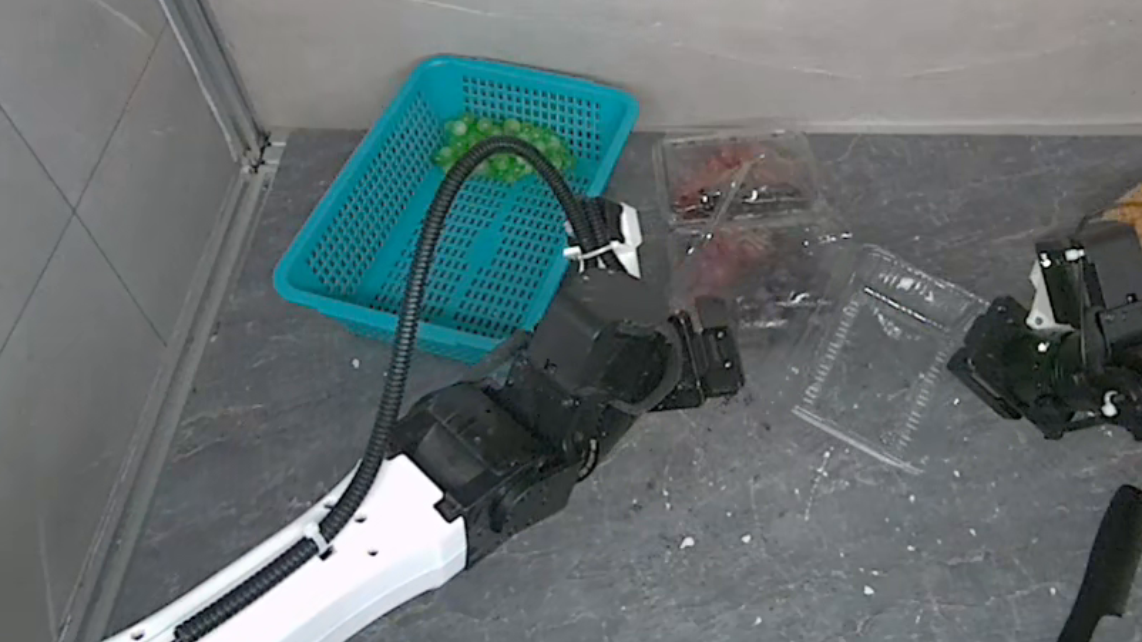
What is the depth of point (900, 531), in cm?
92.2
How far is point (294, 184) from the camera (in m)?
1.190
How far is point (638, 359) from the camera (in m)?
0.572
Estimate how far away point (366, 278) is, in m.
1.090
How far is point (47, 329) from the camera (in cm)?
86.1
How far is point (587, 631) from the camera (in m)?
0.868
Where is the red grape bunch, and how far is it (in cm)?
(746, 185), 108.4 cm
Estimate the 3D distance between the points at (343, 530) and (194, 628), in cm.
7.5
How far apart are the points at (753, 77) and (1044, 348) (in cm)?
56.2
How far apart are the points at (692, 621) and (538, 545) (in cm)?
15.1
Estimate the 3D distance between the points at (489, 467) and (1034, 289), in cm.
73.2
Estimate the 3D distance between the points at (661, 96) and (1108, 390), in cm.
73.3
